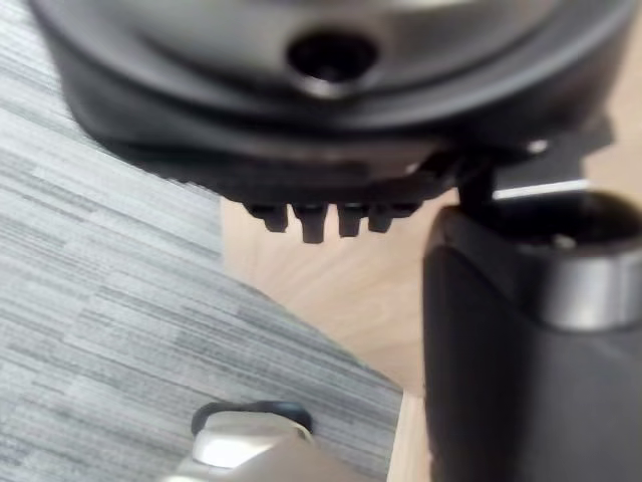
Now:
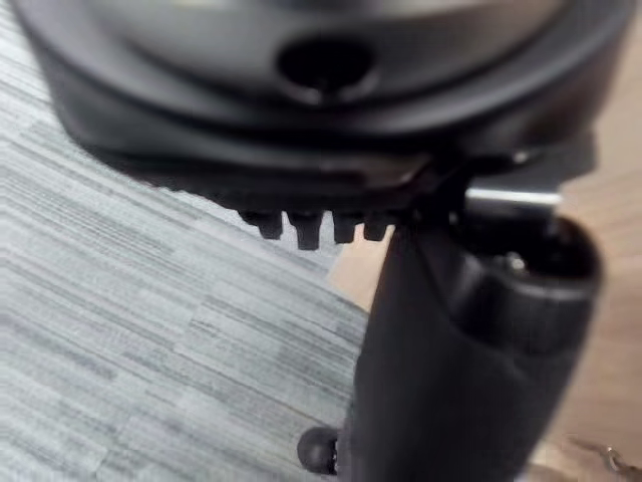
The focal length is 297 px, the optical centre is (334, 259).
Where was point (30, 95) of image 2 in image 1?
out of view
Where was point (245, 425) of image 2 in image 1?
[139, 407]
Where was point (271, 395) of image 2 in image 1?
[167, 377]
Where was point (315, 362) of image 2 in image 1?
[214, 343]
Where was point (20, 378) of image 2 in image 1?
out of view
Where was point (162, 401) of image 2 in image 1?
[50, 390]
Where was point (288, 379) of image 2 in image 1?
[186, 361]
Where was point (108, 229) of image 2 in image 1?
out of view
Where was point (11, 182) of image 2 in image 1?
out of view
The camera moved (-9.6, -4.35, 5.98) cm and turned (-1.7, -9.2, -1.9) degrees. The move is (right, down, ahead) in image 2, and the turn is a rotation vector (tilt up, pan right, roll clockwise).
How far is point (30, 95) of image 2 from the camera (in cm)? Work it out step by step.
Match in image 1: out of view, so can't triangulate
Depth ≈ 55.3 cm
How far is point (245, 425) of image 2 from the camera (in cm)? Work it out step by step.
Match in image 1: (139, 407)
Lens distortion: small
Corrected for the turn = (139, 407) rotated by (1.7, 9.2, 1.9) degrees = (199, 379)
Disparity in x = 199 − 245 = -46 px
Pixels from centre = 199 − 334 = -135 px
Depth = (focal length × move right − pixels from centre × move ahead) / disparity = (297 × (-9.6) − (-135) × 5.98) / (-46) = (-2851.2 − (-807.3)) / (-46) = -2043.9 / (-46) = 44.4 cm
